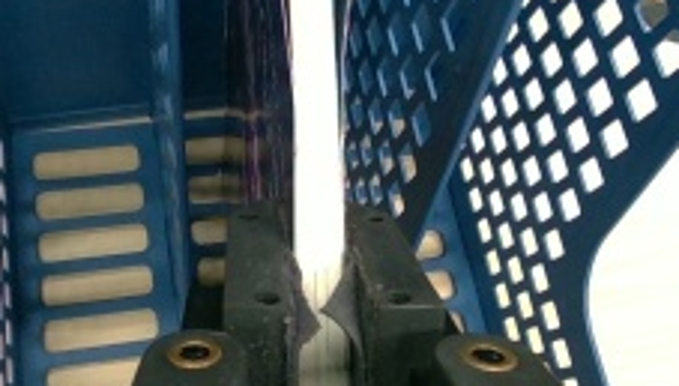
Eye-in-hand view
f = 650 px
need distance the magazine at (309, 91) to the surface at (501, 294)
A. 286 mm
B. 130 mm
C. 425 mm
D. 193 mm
A. 286 mm
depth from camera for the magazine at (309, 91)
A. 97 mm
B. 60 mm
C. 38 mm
A. 97 mm
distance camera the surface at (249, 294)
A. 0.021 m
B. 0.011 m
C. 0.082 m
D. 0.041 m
C. 0.082 m
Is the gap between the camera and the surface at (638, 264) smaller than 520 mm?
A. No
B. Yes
B. Yes
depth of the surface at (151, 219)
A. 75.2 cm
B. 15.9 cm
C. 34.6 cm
C. 34.6 cm
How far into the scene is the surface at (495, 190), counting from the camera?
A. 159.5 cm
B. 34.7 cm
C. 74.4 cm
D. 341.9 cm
B. 34.7 cm
